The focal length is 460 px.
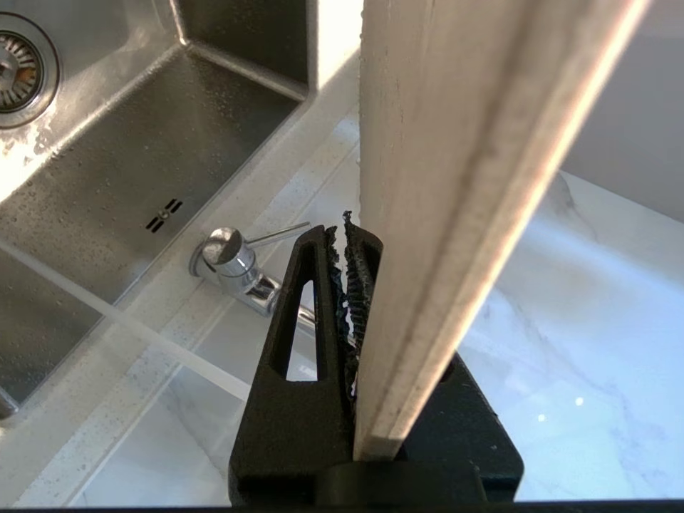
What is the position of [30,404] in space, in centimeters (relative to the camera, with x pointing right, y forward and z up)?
(-29.6, 41.0, -14.1)

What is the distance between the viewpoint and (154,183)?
1.762 ft

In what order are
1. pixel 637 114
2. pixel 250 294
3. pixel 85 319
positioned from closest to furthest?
1. pixel 85 319
2. pixel 250 294
3. pixel 637 114

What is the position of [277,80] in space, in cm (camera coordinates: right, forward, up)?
(-9.0, 63.4, 24.5)

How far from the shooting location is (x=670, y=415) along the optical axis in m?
0.576

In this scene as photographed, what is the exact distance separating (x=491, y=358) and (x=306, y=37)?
465 millimetres

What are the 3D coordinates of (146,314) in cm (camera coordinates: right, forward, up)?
(-22.5, 51.1, -6.7)

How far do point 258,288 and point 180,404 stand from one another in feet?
0.548

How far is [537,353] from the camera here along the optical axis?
612 mm

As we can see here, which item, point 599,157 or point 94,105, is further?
point 599,157

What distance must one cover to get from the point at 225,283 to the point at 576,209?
54.5cm

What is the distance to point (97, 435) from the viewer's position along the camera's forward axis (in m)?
0.495

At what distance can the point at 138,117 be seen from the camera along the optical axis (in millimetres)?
574

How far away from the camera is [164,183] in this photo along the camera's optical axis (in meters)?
0.540

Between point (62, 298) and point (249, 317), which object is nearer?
point (62, 298)

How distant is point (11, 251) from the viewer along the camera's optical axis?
1.520ft

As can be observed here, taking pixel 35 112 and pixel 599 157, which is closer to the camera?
pixel 35 112

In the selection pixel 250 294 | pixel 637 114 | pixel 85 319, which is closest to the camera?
pixel 85 319

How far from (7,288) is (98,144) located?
20.4 centimetres

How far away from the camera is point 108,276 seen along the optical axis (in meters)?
0.478

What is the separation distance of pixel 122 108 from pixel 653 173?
0.738 metres

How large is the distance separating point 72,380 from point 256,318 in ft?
0.726

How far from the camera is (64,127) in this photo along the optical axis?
1.739 ft
